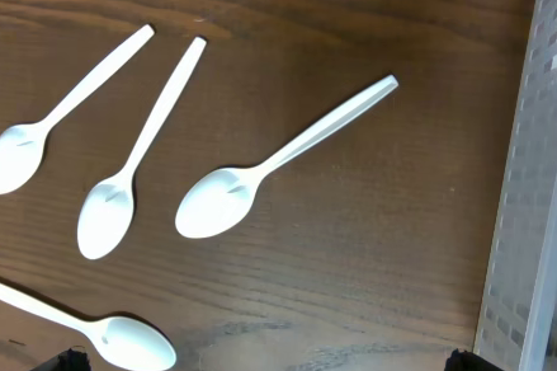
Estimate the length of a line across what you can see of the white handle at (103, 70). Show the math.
True size ≈ 10.2 cm
Endpoints: (43, 125), (152, 27)
Size in pixels = √((152 − 43)² + (125 − 27)²) = 147 px
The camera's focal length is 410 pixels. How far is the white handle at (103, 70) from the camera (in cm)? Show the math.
Distance from the camera = focal length × true size / size in pixels = 410 × 10.2 / 147 = 28.4 cm
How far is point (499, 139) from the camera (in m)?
0.25
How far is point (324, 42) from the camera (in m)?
0.26
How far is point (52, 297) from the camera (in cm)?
30.0
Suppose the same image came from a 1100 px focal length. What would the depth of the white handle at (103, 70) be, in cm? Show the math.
Distance from the camera = focal length × true size / size in pixels = 1100 × 10.2 / 147 = 76.3 cm
